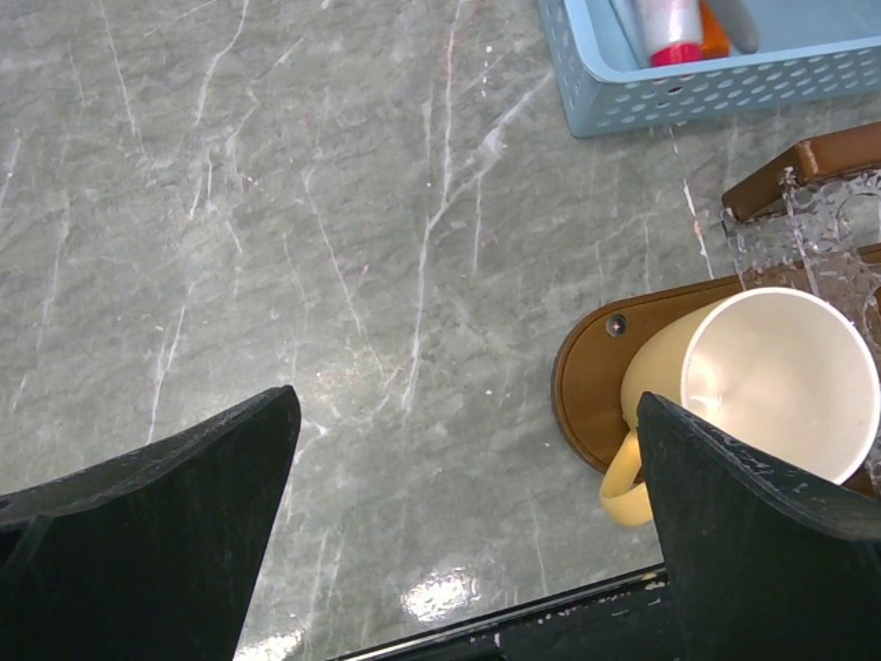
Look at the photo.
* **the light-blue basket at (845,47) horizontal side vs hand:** Right
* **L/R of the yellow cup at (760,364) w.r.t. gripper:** Right
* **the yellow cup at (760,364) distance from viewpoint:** 0.285 m
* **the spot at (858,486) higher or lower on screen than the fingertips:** Lower
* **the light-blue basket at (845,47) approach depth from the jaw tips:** 0.221 m
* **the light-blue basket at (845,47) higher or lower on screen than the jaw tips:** Higher
